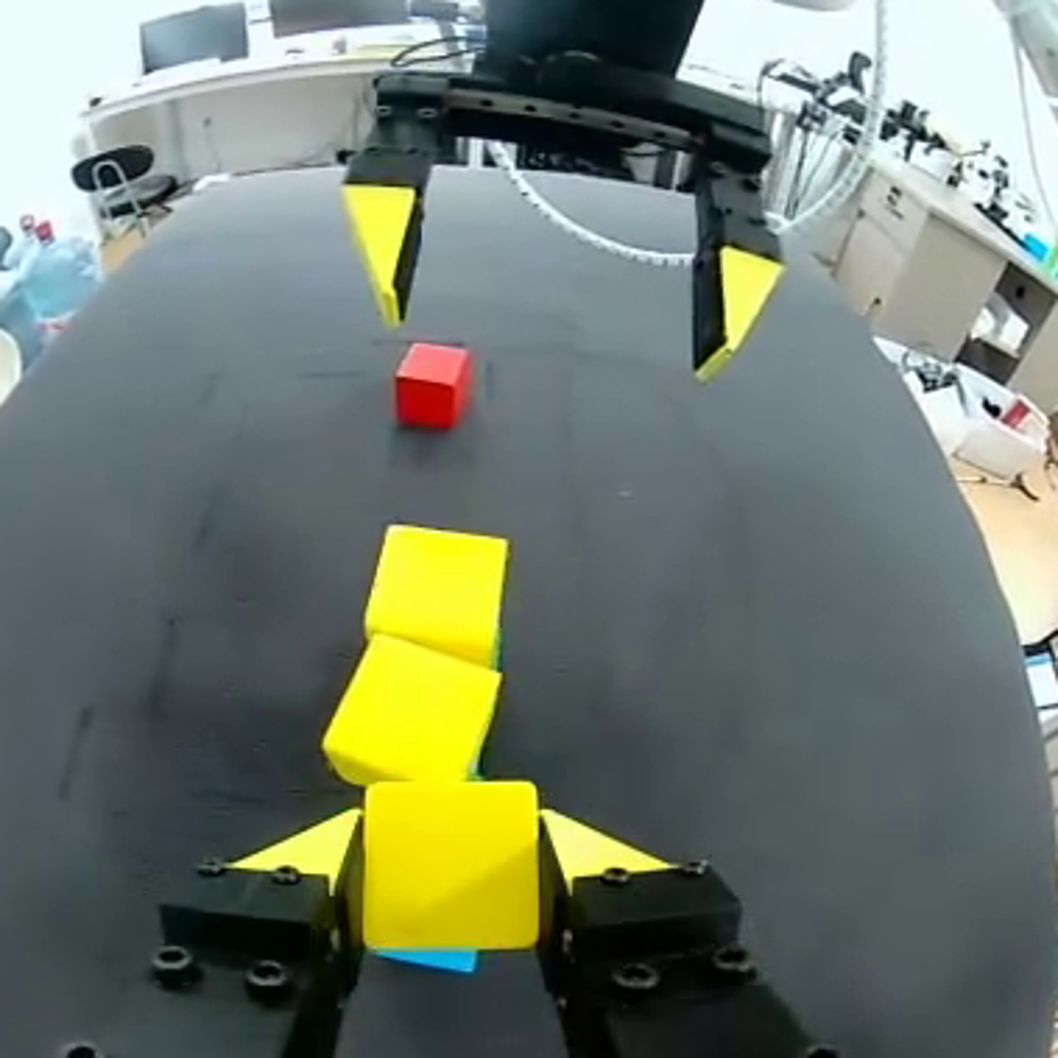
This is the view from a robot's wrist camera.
**Against the end yellow cube at (x=436, y=584), is the red cube at (x=436, y=372) nearer to or farther from the camera? Pick closer or farther.
[A] farther
[B] closer**
[A] farther

**Does the end yellow cube at (x=436, y=584) stay within the width that fits between gripper fingers opened to 0.8 inches?
[A] No
[B] Yes**
[A] No

**If the end yellow cube at (x=436, y=584) were slid to the red cube at (x=436, y=372), which way would it move in the image, down or up?
[A] down
[B] up**
[B] up

